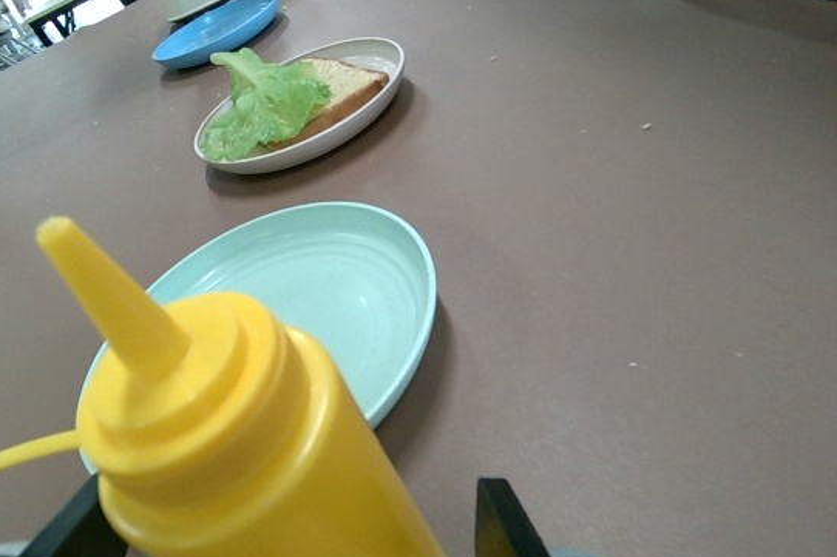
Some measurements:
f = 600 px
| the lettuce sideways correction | left 0.043 m |
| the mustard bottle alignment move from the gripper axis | left 0.004 m / up 0.039 m |
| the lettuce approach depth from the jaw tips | 0.339 m |
